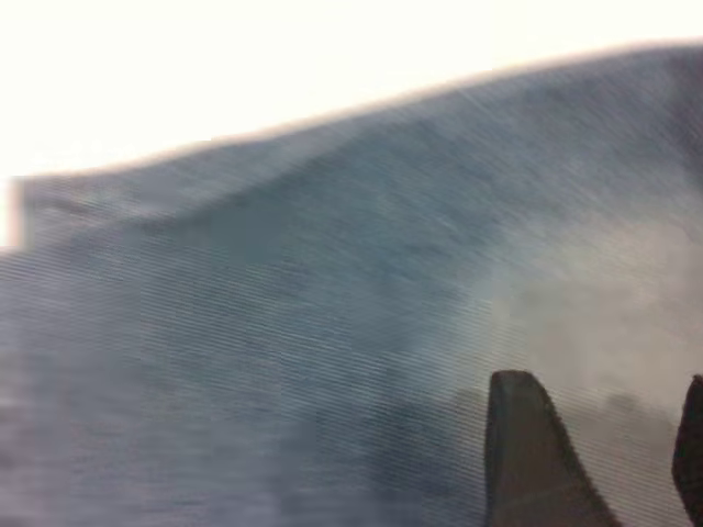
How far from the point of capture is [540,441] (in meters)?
0.098

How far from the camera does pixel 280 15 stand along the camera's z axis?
250 mm

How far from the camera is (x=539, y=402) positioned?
11.0cm

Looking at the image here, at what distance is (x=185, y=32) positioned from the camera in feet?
0.810

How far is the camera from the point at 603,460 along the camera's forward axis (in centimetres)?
19.0

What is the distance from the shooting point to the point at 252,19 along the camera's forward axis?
0.250m
